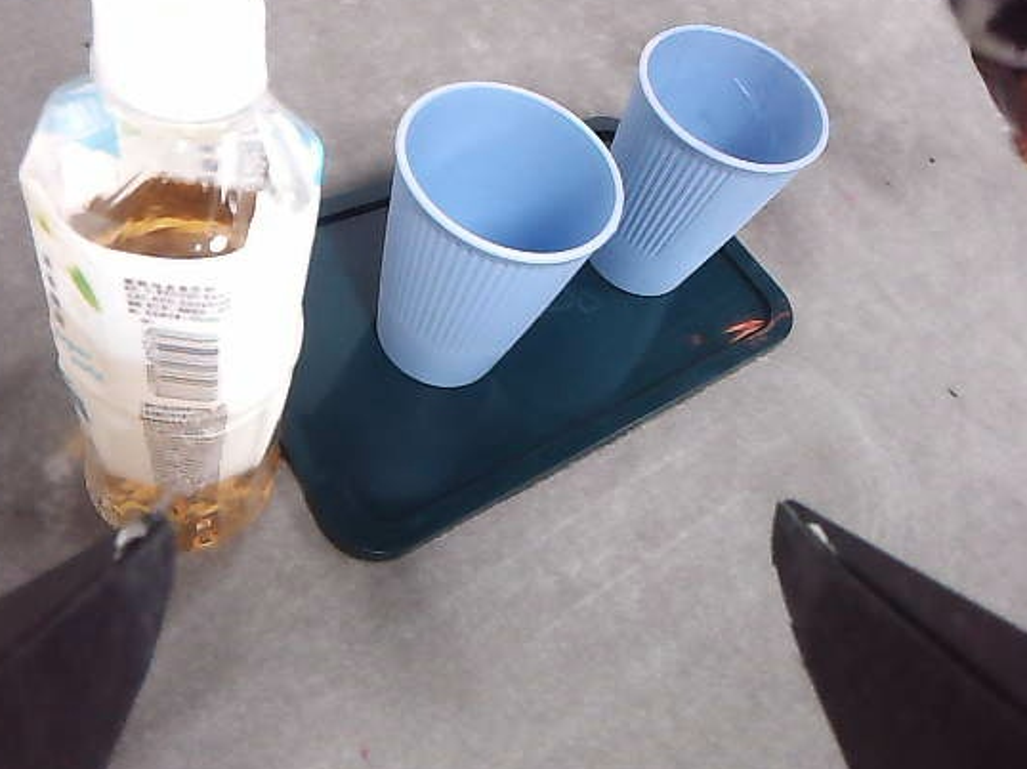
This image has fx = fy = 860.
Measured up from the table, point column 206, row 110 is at 0.196 m.
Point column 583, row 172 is 0.099 m above the table.
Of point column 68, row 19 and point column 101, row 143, point column 68, row 19 is lower.
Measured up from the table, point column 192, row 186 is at 0.178 m.
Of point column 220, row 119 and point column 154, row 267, point column 154, row 267 is lower.
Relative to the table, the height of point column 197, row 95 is 0.199 m.
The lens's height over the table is 0.320 m.
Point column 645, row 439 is 0.000 m above the table.
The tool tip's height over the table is 0.205 m.
